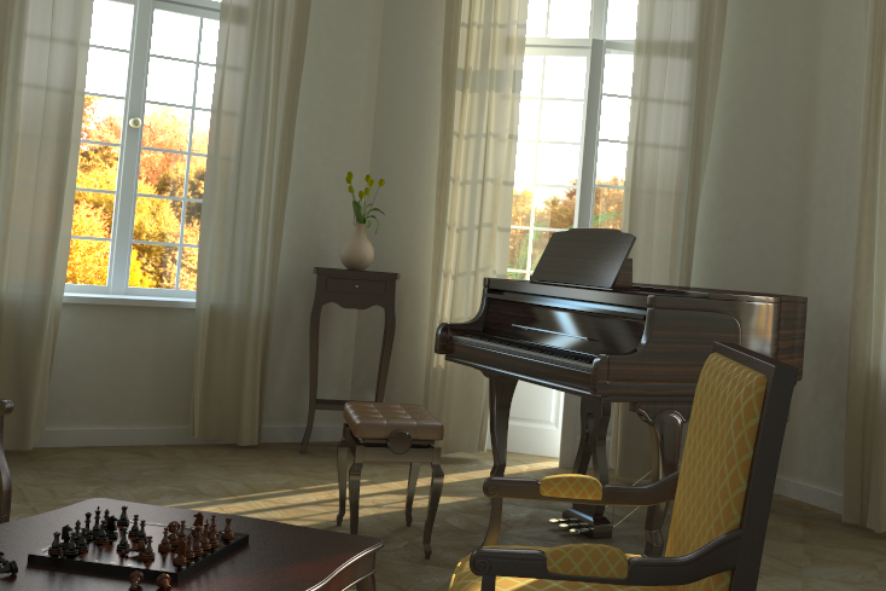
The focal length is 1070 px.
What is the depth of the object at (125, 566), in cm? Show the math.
Edge pixels: (27, 561), (248, 543)
Real size ≈ 52.7 cm
Size in the image = √((248 − 27)² + (561 − 543)²) = 222 px
Distance from the camera = focal length × real size ÷ size in the image = 1070 × 52.7 ÷ 222 = 254.0 cm
